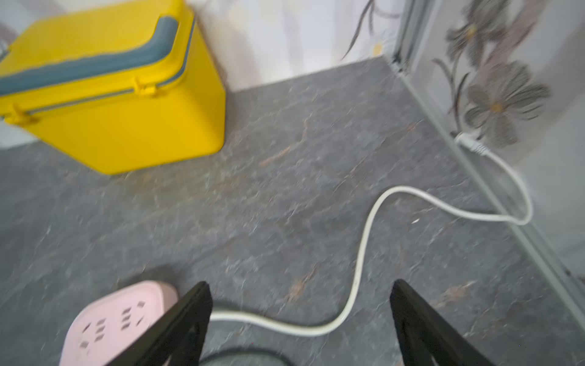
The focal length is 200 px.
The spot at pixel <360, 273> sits 22.1 cm from the camera.
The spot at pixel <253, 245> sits 25.8 cm from the camera.
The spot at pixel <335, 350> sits 19.9 cm from the camera.
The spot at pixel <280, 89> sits 40.5 cm from the camera.
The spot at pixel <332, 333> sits 20.6 cm from the camera.
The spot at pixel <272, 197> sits 28.8 cm from the camera.
